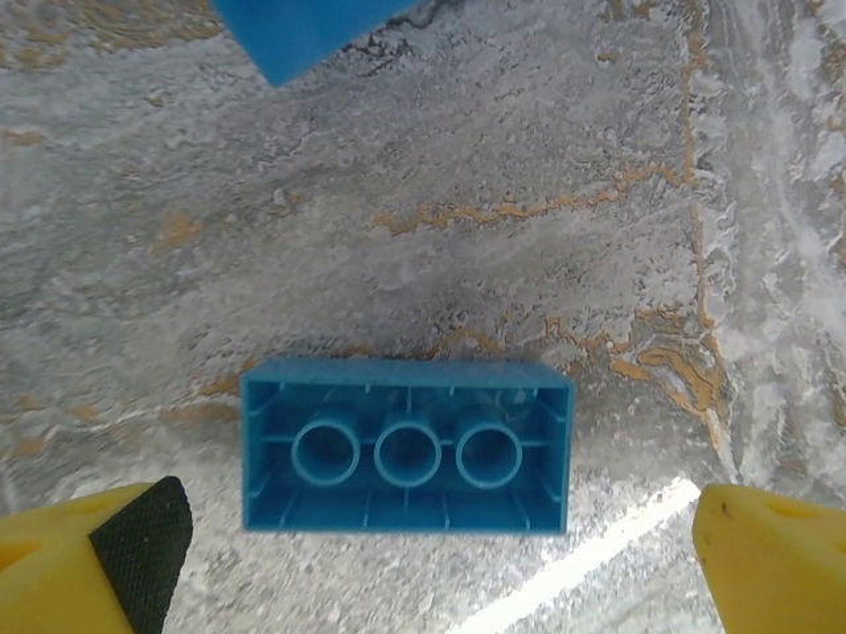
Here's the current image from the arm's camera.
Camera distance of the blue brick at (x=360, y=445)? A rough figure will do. about 4 in
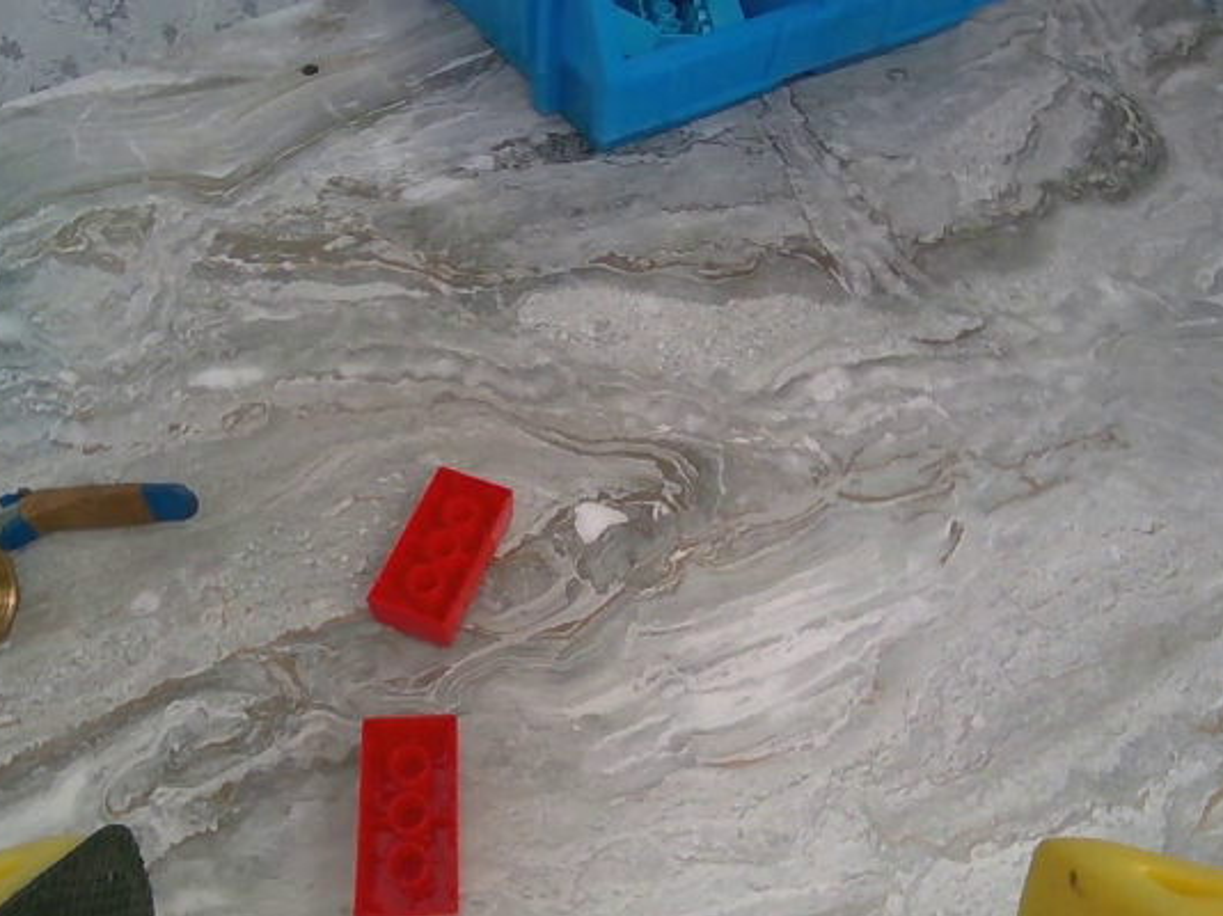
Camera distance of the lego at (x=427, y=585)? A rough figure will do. about 13 in
